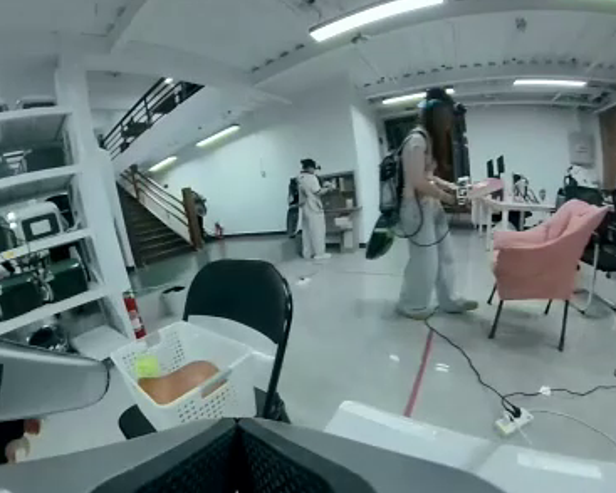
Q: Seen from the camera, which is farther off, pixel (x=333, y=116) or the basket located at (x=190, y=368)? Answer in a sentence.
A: Pixel (x=333, y=116) is further.
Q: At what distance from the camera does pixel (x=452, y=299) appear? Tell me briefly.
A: Roughly 1.88m.
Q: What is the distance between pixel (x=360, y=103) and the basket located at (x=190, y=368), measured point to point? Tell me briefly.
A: Close to 5.16m.
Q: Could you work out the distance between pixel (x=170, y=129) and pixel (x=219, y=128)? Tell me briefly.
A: Roughly 1.03m in a straight line.
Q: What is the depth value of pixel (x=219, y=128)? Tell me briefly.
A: About 5.12m.
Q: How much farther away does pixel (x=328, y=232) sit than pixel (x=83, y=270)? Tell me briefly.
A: About 3.26m.
